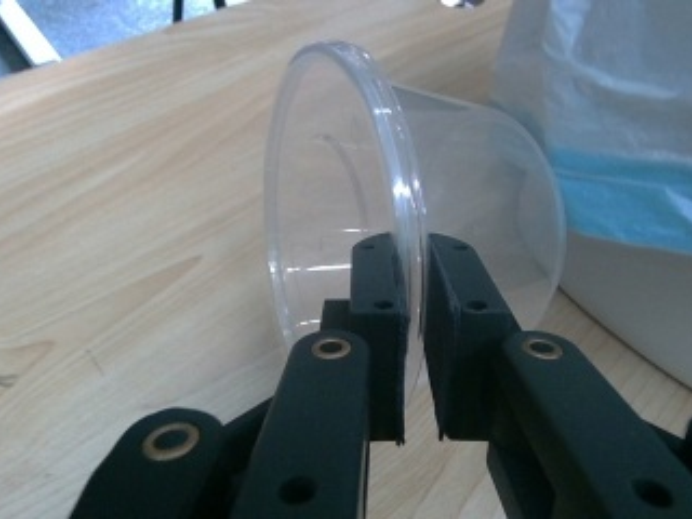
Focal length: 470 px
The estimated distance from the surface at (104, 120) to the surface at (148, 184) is 6.3 centimetres.
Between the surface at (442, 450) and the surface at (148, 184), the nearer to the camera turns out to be the surface at (442, 450).
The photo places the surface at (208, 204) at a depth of 25.5 centimetres.
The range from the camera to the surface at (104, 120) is 28.8 centimetres.
